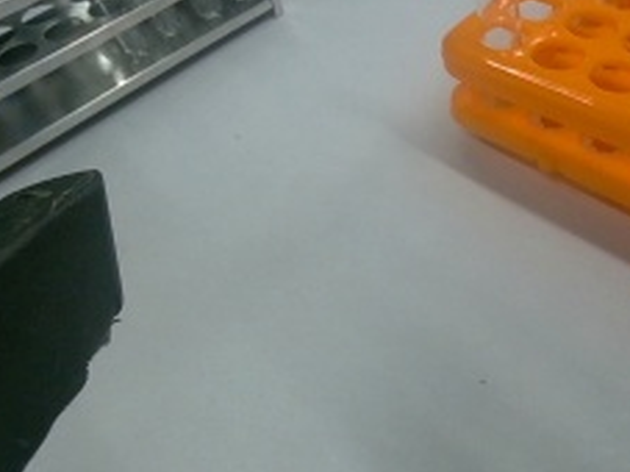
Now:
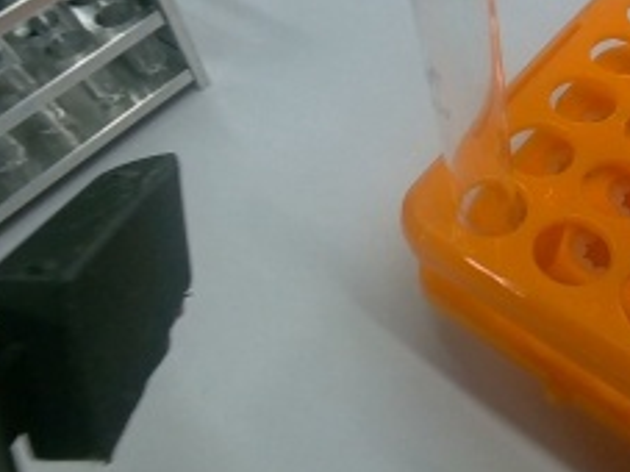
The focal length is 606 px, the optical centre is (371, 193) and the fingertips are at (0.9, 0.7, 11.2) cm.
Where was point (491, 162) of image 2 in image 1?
[506, 15]
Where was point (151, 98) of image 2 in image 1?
[236, 19]
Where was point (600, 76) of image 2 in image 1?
out of view
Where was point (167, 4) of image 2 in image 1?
out of view
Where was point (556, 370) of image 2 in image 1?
[547, 146]
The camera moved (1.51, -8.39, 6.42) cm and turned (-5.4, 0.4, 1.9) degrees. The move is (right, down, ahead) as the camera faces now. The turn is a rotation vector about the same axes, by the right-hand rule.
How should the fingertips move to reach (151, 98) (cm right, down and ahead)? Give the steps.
Match in image 1: (236, 19)
Lens distortion: small
With the camera's turn undone = (236, 19) rotated by (5.4, -0.4, -1.9) degrees = (220, -40)
Parallax in y = -40 - 98 = -138 px
Pixels from centre = -40 - 193 = -233 px
Depth = (focal length * move down - pixels from centre * move ahead) / parallax = (606 * (-8.39) - (-233) * 6.42) / (-138) = (-5084.34 - (-1495.86)) / (-138) = -3588.48 / (-138) = 26.0 cm
Right of the camera = (x - centre x) * depth / focal length = (151 - 371) * 26.0 / 606 = -9.4 cm
Down from the camera = (y - centre y) * depth / focal length = (98 - 193) * 26.0 / 606 = -4.1 cm
Offset = (right, down, depth) - fingertips = (-9.4, -4.1, 26.0) - (0.9, 0.7, 11.2) = (-10.3, -4.8, 14.8) cm
Between the fingers? no
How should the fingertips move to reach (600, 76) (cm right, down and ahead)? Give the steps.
Match in image 1: out of view, so can't triangulate
Estimated depth ~ 17.4 cm
Right of the camera = (x - centre x) * depth / focal length = (600 - 371) * 17.4 / 606 = 6.6 cm
Down from the camera = (y - centre y) * depth / focal length = (76 - 193) * 17.4 / 606 = -3.4 cm
Offset = (right, down, depth) - fingertips = (6.6, -3.4, 17.4) - (0.9, 0.7, 11.2) = (5.7, -4.1, 6.2) cm
Between the fingers? no
